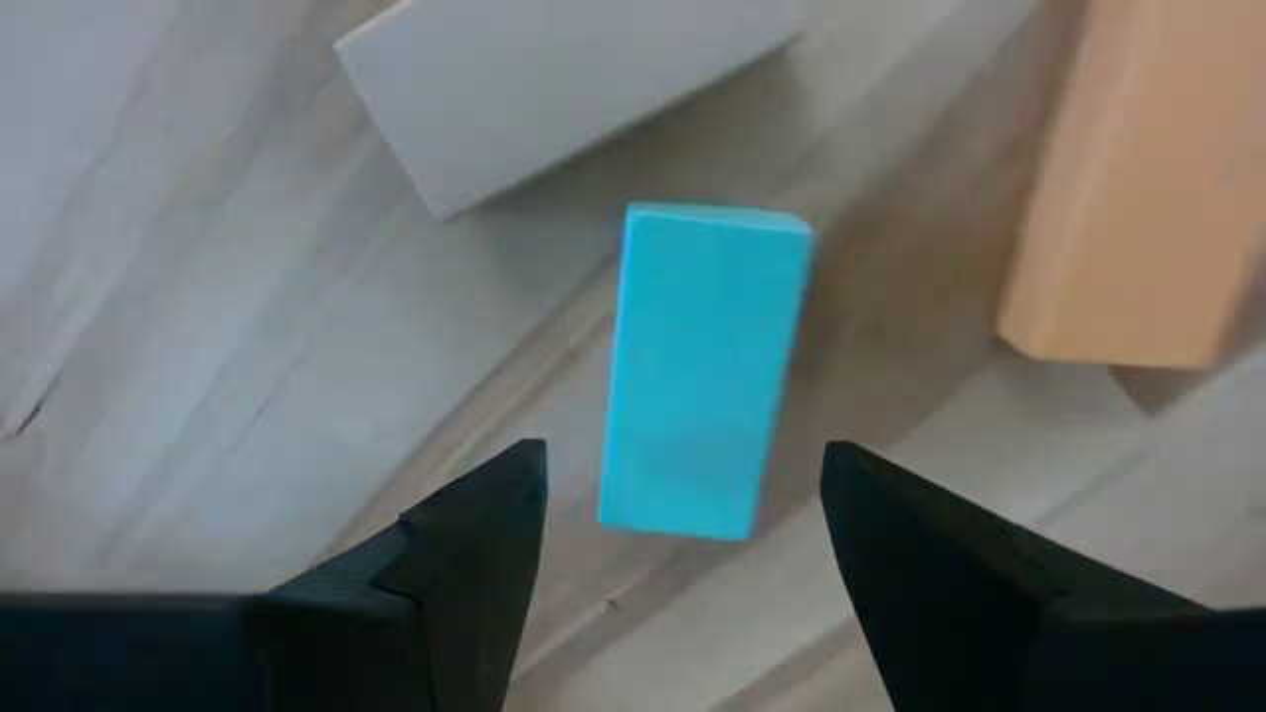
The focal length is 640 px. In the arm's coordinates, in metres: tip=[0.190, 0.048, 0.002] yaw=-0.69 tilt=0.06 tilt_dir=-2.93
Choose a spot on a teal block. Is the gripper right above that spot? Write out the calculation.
Teal block: at (705, 370)
Spot straight below the gripper: (697, 474)
Offset right in the picture ~ 0.000 m
Offset up in the picture ~ 0.021 m
Picture right, in the arm's axes = (cos(yaw), sin(yaw)) = (cos(-0.69), sin(-0.69)) = (0.771, -0.637)
Picture up, in the arm's axes = (-sin(yaw), cos(yaw)) = (0.637, 0.771)
Move = offset right * picture right + offset up * picture up = 0.000 * (0.771, -0.637) + 0.021 * (0.637, 0.771) = (0.013, 0.016) m
Target = tip + move = (0.190, 0.048) + (0.013, 0.016) = (0.203, 0.064) m
Distance to move = sqrt(0.013**2 + 0.016**2) = 0.021 m
Lined up (within 0.02 m)? 0.021 >= 0.02, so no
